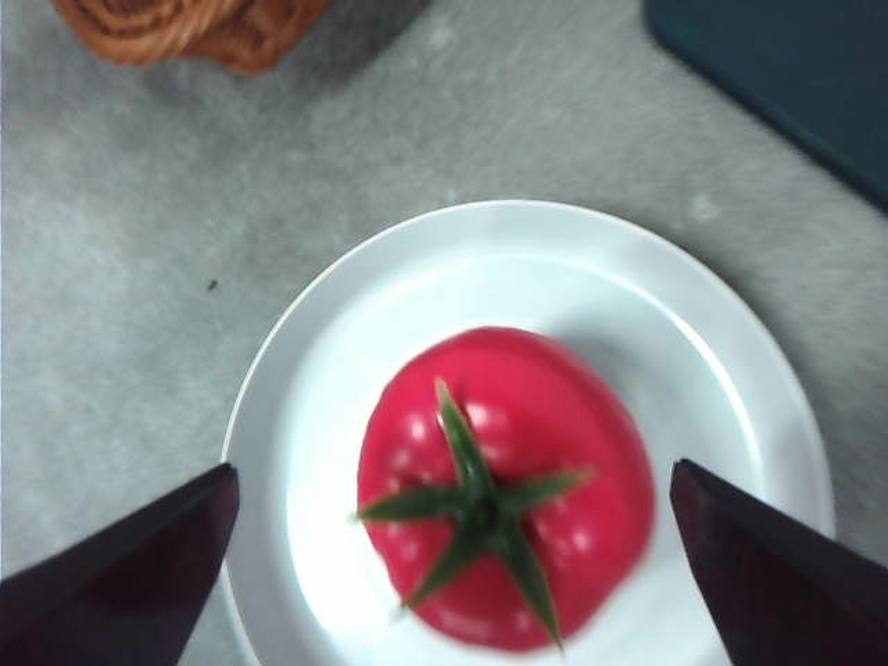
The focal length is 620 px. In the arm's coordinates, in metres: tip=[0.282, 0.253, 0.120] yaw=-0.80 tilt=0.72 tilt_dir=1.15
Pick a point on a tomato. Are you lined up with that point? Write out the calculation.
Tomato: pixel (502, 486)
Where the gripper would land, going straight down: (483, 485)
Gap right in the picture ≈ 0.003 m
Gap up in the picture ≈ 0.000 m
Picture right, in the arm's axes = (cos(yaw), sin(yaw)) = (cos(-0.80), sin(-0.80)) = (0.697, -0.717)
Picture up, in the arm's axes = (-sin(yaw), cos(yaw)) = (0.717, 0.697)
Move = gap right × picture right + gap up × picture up = 0.003 × (0.697, -0.717) + 0.000 × (0.717, 0.697) = (0.002, -0.002) m
Target = tip + move = (0.282, 0.253) + (0.002, -0.002) = (0.284, 0.251) m
Length of the move = √(0.002² + (-0.002)²) = 0.003 m
Lined up (within 0.02 m)? 0.003 < 0.02, so yes
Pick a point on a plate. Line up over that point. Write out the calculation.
Plate: pixel (458, 264)
Where the gripper would land, going straight down: (483, 485)
Gap right in the picture ≈ -0.024 m
Gap up in the picture ≈ 0.079 m
Picture right, in the arm's axes = (cos(yaw), sin(yaw)) = (cos(-0.80), sin(-0.80)) = (0.697, -0.717)
Picture up, in the arm's axes = (-sin(yaw), cos(yaw)) = (0.717, 0.697)
Move = gap right × picture right + gap up × picture up = -0.024 × (0.697, -0.717) + 0.079 × (0.717, 0.697) = (0.040, 0.072) m
Target = tip + move = (0.282, 0.253) + (0.040, 0.072) = (0.322, 0.325) m
Length of the move = √(0.040² + 0.072²) = 0.082 m
Already lined up (within 0.02 m)? 0.082 ≥ 0.02, so no
